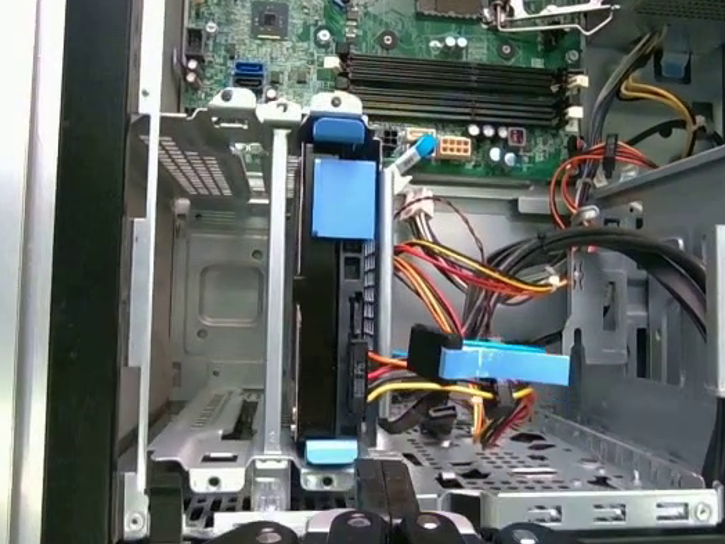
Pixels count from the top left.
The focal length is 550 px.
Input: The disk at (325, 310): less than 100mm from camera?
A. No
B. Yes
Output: A
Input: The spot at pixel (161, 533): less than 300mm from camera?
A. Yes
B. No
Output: A
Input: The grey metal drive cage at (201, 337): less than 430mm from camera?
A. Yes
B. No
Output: A
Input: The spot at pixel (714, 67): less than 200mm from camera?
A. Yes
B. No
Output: B
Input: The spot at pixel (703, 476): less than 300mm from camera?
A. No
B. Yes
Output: B
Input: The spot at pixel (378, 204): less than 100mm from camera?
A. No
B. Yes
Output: A
